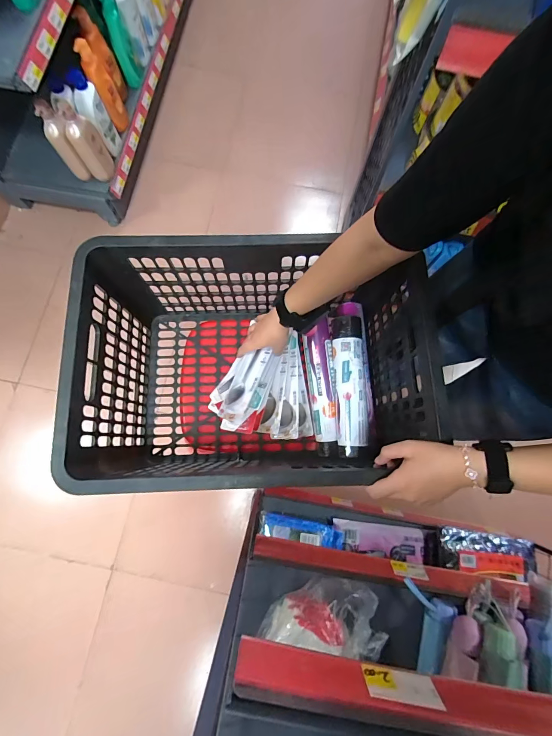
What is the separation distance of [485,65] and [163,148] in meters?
1.24

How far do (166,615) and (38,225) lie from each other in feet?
4.97

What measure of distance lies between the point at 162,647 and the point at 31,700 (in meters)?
0.38

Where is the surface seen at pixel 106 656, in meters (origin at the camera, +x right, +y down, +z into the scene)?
(-0.530, 0.903, 1.030)

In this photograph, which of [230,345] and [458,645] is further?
[230,345]

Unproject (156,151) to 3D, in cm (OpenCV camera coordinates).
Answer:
(-47.3, -85.6, 129.7)

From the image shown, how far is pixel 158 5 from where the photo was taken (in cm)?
124.1

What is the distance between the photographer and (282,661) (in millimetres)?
272

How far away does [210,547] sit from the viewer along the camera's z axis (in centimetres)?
113.1

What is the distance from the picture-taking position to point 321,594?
519 mm

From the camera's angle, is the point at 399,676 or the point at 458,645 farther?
the point at 458,645

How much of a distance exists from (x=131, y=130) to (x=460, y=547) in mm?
1705

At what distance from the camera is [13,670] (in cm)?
98.5

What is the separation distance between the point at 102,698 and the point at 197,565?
0.46 meters

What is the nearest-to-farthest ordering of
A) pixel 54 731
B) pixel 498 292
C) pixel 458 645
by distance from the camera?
pixel 498 292
pixel 458 645
pixel 54 731

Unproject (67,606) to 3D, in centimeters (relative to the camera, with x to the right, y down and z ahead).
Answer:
(-64.8, 74.1, 102.0)

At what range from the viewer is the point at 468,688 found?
279mm

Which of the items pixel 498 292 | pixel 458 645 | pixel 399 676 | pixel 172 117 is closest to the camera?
pixel 399 676

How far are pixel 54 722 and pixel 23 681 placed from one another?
0.15 m

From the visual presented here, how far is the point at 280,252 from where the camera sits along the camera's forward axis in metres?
0.48

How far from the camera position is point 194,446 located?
0.65m

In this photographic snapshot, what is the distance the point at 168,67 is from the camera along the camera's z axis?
4.421ft

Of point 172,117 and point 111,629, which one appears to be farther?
point 172,117
